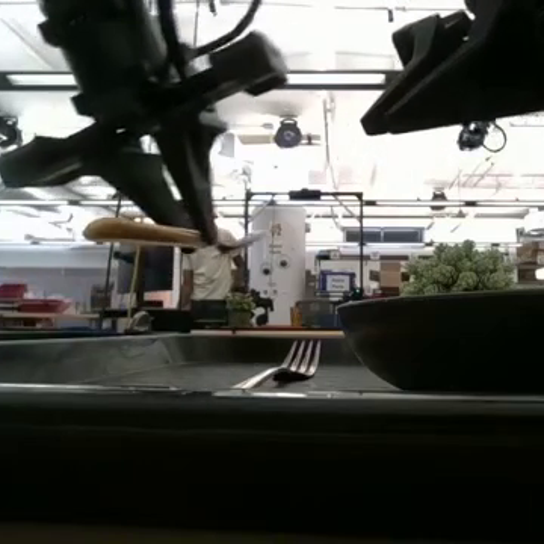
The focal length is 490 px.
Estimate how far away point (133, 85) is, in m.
0.27
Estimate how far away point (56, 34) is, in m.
0.27
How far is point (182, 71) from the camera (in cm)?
31.5
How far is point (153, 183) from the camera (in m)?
0.31
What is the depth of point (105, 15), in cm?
27.0
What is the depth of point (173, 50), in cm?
31.6
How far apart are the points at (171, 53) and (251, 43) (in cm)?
8.6
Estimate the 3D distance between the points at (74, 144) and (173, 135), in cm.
6.4
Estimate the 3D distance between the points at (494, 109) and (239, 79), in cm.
13.3
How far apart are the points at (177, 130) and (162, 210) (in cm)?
5.1
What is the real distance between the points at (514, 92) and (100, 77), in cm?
22.1
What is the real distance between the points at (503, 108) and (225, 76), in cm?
14.5
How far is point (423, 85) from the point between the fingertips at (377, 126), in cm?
3.1
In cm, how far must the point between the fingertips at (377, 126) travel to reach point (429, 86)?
3.3
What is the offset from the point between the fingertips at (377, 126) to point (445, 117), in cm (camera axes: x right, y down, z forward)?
3.2, 0.0, -1.3
